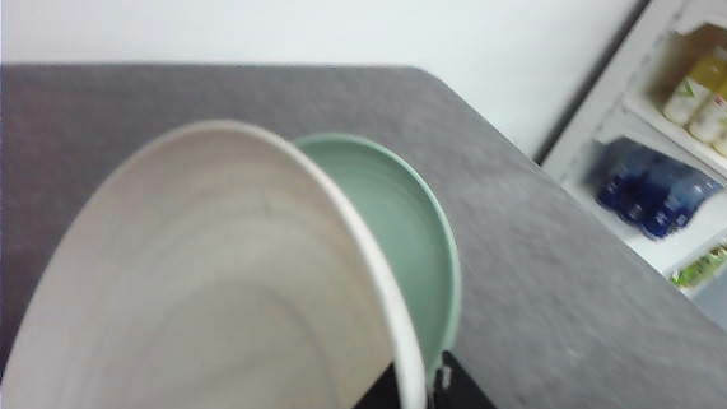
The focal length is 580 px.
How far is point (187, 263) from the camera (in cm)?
18.1
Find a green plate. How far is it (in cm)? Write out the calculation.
Pixel: (395, 201)
Edges: (345, 134), (455, 331)
Apparent size = sqrt((455 - 345)**2 + (331 - 134)**2) = 226 px
Real size ~ 14.7 cm
Depth = focal length * real size / apparent size = 580 * 14.7 / 226 = 37.7 cm
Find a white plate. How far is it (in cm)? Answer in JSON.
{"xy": [217, 311], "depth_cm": 17.6}
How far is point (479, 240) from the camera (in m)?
0.684
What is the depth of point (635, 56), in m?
1.376
